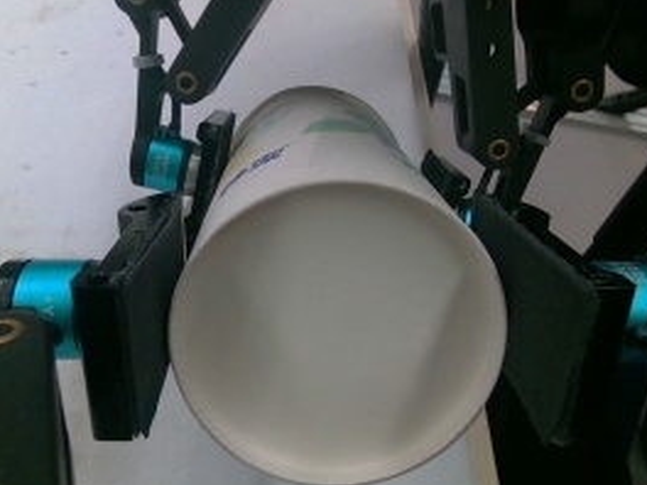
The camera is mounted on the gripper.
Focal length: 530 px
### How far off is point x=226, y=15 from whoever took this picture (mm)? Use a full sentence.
Along the camera's viewing axis, point x=226, y=15 is 119 millimeters out.

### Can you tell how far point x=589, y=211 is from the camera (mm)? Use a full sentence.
The distance from the camera to point x=589, y=211 comes out to 1054 millimeters.

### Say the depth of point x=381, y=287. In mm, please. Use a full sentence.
From the lens, point x=381, y=287 is about 81 millimeters away.

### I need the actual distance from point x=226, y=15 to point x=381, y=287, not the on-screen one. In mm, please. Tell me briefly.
Straight-line distance, point x=226, y=15 to point x=381, y=287: 76 millimeters.

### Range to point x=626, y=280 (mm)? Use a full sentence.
In this image, the depth of point x=626, y=280 is roughly 76 millimeters.

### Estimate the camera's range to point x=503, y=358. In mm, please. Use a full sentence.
Seen from the camera, point x=503, y=358 lies at a depth of 94 millimeters.

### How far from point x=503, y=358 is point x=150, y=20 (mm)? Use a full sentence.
The distance of point x=150, y=20 from point x=503, y=358 is about 104 millimeters.

